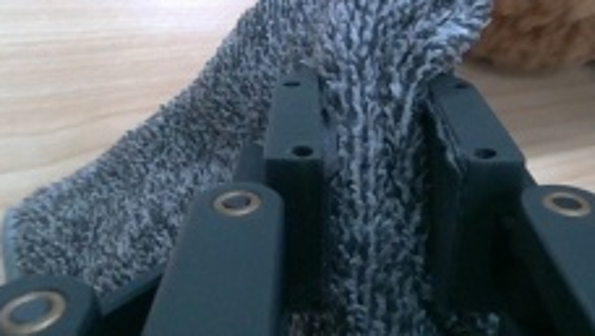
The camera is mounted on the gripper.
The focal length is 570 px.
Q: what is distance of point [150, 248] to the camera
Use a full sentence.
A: The distance between the lens and point [150, 248] is 0.12 meters.
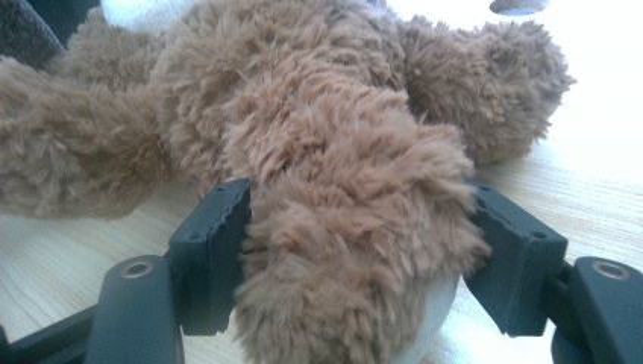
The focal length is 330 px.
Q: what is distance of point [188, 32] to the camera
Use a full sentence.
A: The distance between the lens and point [188, 32] is 0.12 meters.
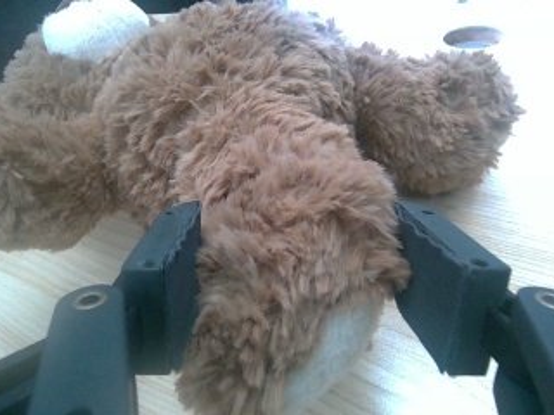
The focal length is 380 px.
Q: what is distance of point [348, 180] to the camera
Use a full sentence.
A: The distance between the lens and point [348, 180] is 0.09 meters.
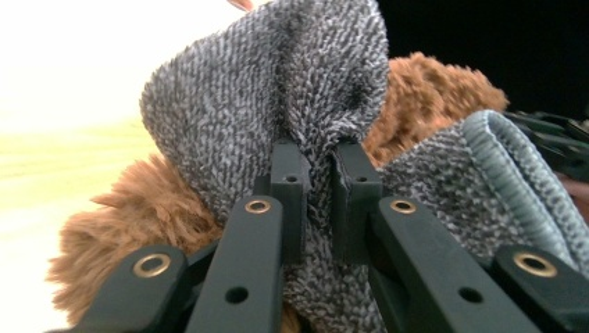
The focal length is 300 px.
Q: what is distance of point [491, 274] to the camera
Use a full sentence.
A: The distance between the lens and point [491, 274] is 0.06 meters.
